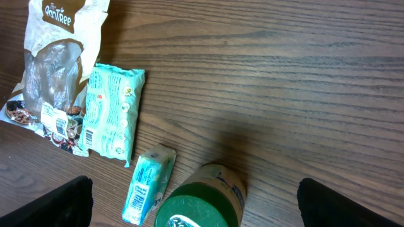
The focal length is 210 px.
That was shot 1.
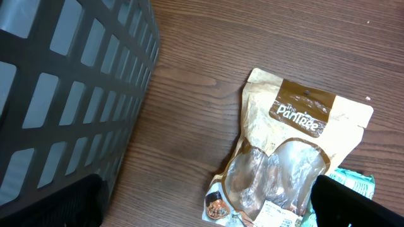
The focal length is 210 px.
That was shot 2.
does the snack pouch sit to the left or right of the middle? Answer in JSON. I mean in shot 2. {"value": "right"}
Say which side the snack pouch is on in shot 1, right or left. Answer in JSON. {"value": "left"}
